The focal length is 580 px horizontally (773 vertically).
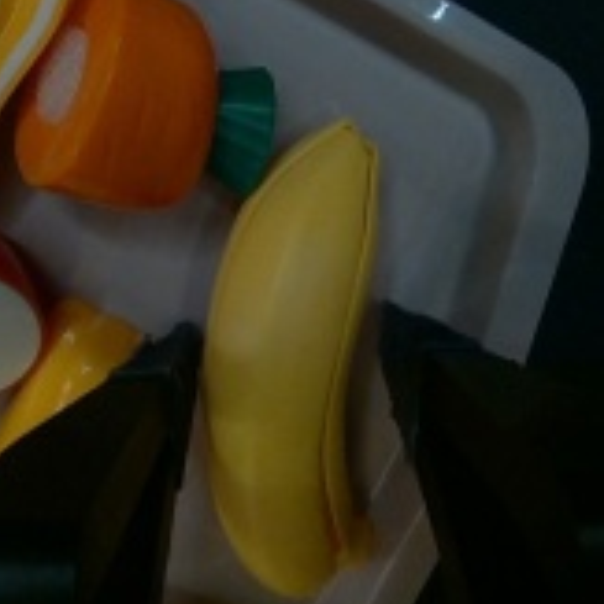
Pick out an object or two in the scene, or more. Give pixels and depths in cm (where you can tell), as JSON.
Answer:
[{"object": "banana", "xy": [287, 361], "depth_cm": 13.1}, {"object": "beige tray", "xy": [490, 79]}]

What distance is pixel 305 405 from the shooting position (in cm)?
13.5

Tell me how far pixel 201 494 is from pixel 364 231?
8.2cm

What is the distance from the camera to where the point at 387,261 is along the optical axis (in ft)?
0.53

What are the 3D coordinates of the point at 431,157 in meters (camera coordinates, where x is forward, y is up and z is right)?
(0.155, 0.029, 0.034)

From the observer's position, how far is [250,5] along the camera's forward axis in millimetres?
141

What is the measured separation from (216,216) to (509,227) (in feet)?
0.25

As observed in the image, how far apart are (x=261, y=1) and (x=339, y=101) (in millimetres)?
27

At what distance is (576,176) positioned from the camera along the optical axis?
0.15 meters

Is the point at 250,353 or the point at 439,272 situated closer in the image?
the point at 250,353

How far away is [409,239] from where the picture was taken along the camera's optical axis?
159 millimetres

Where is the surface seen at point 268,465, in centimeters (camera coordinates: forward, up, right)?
(13.8, -2.9, -0.8)

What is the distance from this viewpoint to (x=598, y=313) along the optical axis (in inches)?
6.70

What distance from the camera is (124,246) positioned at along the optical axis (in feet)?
0.49

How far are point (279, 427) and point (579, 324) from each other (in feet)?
0.30

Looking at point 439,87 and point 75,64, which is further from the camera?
point 439,87

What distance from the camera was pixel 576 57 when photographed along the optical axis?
15.1 centimetres

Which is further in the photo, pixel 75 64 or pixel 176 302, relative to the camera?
pixel 176 302
